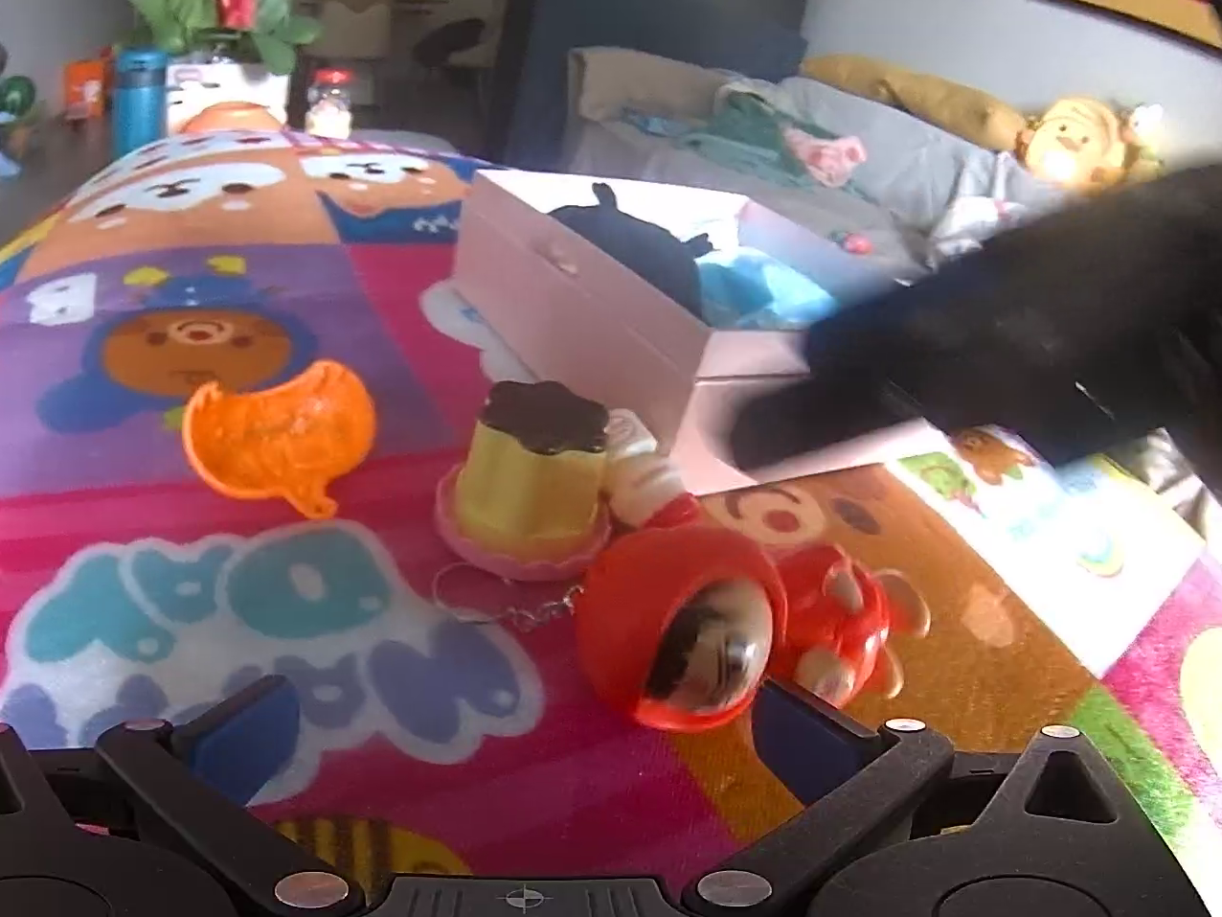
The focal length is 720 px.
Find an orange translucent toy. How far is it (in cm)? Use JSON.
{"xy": [276, 435], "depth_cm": 20.7}
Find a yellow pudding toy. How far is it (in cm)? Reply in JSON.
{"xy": [528, 480], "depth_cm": 19.5}
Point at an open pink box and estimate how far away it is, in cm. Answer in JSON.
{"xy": [588, 306], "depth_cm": 26.7}
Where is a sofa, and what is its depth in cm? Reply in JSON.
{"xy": [916, 146], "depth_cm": 142.2}
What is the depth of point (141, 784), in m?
0.076
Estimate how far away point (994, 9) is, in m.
1.254
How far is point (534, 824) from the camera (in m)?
0.149
